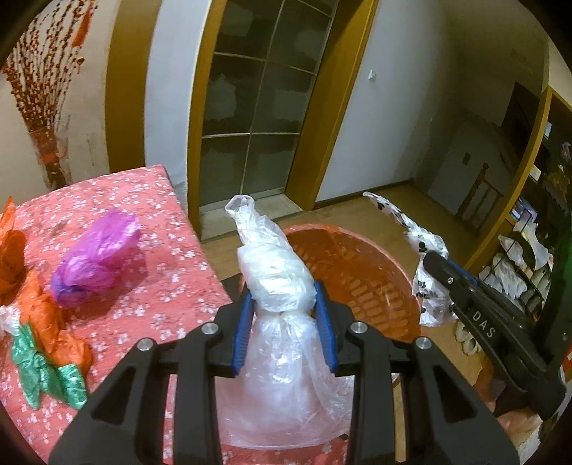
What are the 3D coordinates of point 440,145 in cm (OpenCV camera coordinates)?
(304.9, -171.4, 322.1)

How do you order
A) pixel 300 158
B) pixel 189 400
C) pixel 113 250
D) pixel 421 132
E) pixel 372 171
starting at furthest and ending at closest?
pixel 421 132 > pixel 372 171 > pixel 300 158 > pixel 113 250 > pixel 189 400

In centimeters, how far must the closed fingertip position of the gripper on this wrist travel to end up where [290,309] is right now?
2.5

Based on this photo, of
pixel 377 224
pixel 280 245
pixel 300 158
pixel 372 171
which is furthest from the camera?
pixel 372 171

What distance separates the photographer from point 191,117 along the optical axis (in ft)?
2.482

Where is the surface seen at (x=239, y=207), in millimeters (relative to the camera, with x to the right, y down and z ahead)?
(-31, -18, 150)

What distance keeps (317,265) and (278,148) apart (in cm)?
136.4

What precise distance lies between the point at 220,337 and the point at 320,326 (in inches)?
1.76

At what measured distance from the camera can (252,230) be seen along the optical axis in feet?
0.446

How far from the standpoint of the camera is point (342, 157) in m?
1.681

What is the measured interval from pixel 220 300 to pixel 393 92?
2172 millimetres

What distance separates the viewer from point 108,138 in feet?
1.855

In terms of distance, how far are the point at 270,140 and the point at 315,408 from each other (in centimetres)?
159.7

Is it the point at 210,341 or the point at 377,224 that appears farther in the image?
the point at 377,224

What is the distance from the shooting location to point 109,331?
0.485ft

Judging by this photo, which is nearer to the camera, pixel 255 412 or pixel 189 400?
pixel 189 400

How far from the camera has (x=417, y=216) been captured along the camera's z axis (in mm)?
2460

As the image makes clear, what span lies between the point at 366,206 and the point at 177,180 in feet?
6.132

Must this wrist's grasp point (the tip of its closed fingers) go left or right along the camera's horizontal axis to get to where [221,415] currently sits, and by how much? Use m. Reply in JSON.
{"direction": "left", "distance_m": 0.034}

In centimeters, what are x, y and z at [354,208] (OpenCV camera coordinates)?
(69.2, -24.7, 208.0)

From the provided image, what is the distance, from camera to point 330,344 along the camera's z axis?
7.2cm

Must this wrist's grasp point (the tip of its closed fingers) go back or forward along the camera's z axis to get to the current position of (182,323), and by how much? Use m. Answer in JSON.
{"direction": "forward", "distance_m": 0.054}

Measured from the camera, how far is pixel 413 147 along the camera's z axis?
8.538 feet

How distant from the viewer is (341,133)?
1480 mm

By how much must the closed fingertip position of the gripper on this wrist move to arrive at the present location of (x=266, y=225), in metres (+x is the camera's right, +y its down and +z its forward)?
(-0.011, -0.040, 0.011)

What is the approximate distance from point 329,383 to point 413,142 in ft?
10.717

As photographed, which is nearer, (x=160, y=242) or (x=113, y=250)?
(x=113, y=250)
